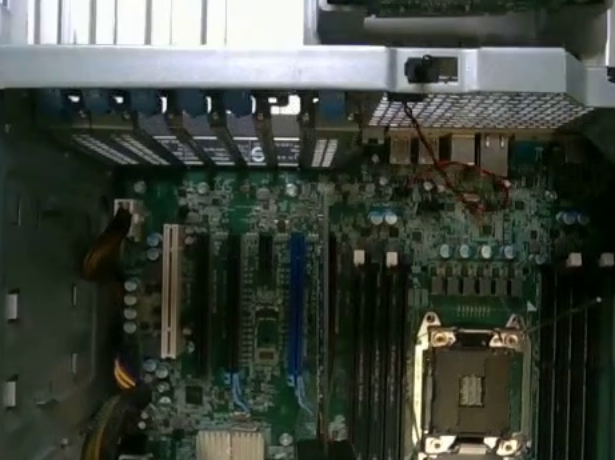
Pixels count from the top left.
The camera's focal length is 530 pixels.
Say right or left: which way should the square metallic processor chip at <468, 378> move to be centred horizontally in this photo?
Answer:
Left
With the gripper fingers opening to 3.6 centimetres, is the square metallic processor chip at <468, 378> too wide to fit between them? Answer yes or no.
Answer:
Yes
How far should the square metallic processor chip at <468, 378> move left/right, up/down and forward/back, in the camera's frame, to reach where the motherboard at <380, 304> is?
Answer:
5.8 centimetres to the left / 4.9 centimetres up / 0.0 centimetres back
